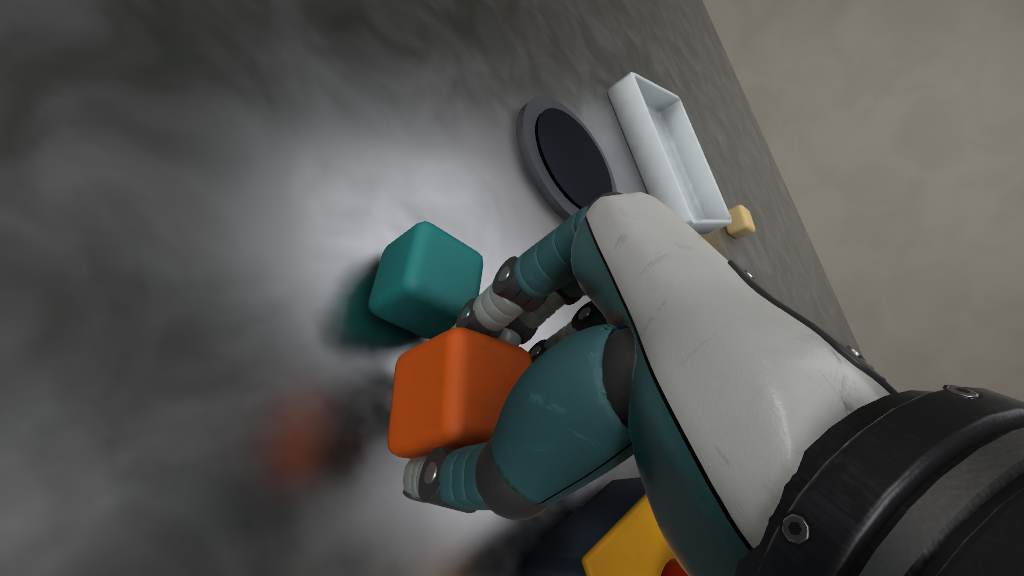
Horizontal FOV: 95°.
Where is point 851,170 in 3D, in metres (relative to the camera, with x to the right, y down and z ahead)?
(2.133, -0.738, 2.979)

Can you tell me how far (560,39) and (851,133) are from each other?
3297 millimetres

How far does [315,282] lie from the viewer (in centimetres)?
20.6

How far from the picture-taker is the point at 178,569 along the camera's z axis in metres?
0.143

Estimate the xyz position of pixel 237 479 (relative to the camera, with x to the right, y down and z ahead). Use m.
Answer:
(-0.094, 0.065, 0.162)

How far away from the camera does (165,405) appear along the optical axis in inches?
6.09

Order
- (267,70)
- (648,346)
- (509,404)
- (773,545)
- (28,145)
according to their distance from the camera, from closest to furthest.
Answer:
1. (773,545)
2. (648,346)
3. (509,404)
4. (28,145)
5. (267,70)

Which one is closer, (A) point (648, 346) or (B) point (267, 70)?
(A) point (648, 346)

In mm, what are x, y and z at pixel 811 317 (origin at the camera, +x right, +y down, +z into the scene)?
(550, 54, 871)

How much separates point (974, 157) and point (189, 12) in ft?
12.042

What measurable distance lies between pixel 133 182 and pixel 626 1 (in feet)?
2.454

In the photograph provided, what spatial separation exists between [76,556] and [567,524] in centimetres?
19.8

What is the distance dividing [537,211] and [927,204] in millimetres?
3438

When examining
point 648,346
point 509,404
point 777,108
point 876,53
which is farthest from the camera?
point 777,108

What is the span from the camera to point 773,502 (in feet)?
0.212

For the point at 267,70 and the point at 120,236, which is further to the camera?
the point at 267,70

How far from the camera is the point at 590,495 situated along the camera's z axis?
284mm

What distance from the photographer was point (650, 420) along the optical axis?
0.270ft

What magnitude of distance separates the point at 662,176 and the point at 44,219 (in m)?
0.471

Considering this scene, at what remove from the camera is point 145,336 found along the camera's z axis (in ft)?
0.516

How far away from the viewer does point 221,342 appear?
0.173 m

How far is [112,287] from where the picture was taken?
15.6 cm

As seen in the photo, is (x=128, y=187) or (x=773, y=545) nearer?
(x=773, y=545)
